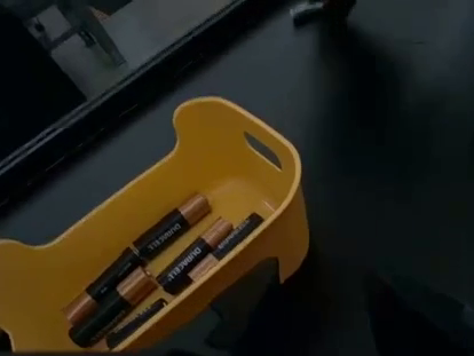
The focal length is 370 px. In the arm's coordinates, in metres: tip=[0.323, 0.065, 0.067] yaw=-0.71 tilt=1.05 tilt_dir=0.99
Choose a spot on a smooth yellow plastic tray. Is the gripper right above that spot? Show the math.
Smooth yellow plastic tray: at (204, 160)
Where the gripper would land: (344, 350)
Gap right in the picture ≈ -0.072 m
Gap up in the picture ≈ 0.111 m
Picture right, in the arm's axes = (cos(yaw), sin(yaw)) = (cos(-0.71), sin(-0.71)) = (0.758, -0.652)
Picture up, in the arm's axes = (-sin(yaw), cos(yaw)) = (0.652, 0.758)
Move = gap right * picture right + gap up * picture up = -0.072 * (0.758, -0.652) + 0.111 * (0.652, 0.758) = (0.018, 0.131) m
New position = tip + move = (0.323, 0.065) + (0.018, 0.131) = (0.341, 0.196) m
Distance to move = sqrt(0.018^2 + 0.131^2) = 0.132 m
Lined up (within 0.02 m)? 0.132 >= 0.02, so no
